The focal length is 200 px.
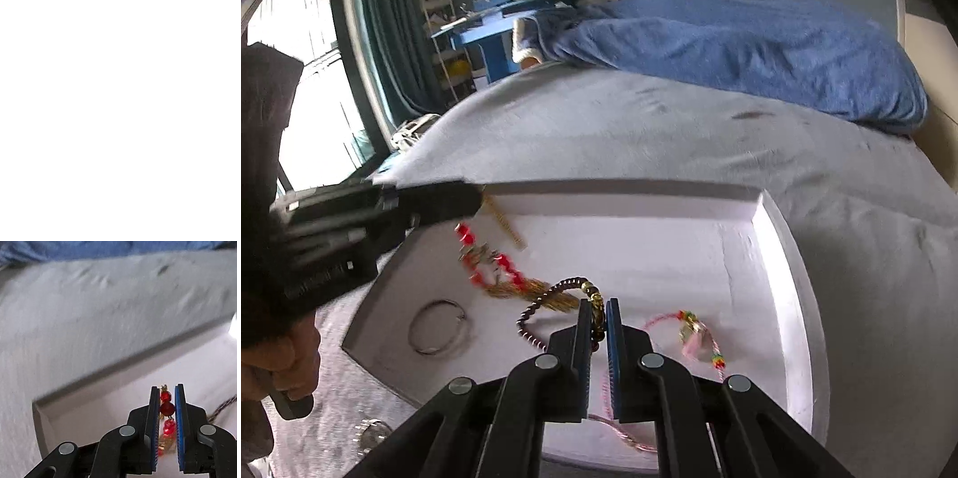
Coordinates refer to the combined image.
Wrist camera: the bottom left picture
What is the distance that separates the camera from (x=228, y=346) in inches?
9.74

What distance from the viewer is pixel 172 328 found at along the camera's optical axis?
0.303m

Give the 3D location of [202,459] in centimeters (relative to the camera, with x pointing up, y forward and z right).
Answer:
(-3.7, 6.1, 2.8)

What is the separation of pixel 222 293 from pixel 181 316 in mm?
152

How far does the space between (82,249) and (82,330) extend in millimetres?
549

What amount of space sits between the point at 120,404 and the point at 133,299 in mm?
246

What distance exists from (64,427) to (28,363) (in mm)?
131

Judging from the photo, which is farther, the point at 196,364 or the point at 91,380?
the point at 196,364

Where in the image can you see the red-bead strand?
[167, 410]

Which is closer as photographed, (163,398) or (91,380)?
(163,398)

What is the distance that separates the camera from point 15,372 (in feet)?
0.878

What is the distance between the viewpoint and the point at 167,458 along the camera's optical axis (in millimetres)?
160

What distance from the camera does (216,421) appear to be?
0.176m

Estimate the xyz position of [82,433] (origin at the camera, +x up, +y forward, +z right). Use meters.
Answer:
(-0.075, 0.190, -0.040)

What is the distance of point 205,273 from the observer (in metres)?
0.479

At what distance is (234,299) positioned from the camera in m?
0.356

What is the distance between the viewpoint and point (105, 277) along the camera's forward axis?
489 mm

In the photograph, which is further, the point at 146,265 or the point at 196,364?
the point at 146,265
